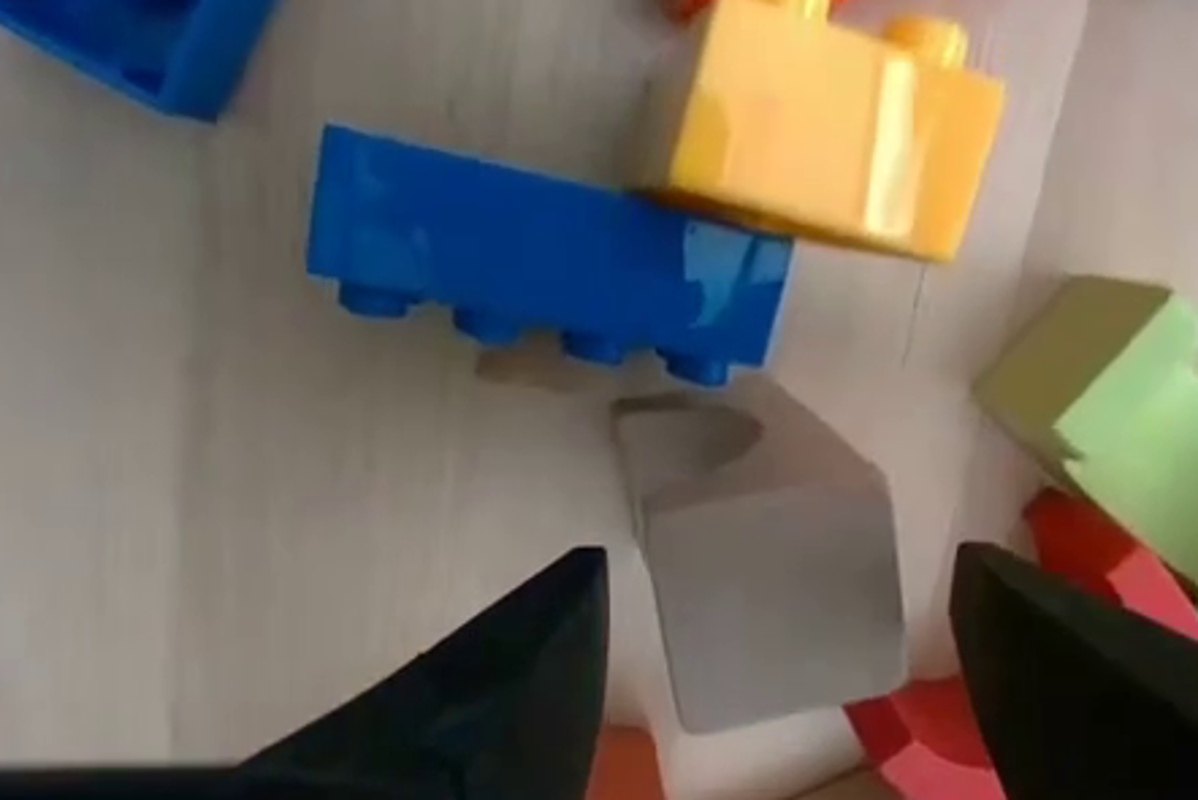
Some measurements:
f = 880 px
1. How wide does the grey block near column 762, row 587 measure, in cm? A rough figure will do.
3 centimeters
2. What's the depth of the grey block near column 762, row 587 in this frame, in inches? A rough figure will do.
Roughly 4 inches from the viewpoint.
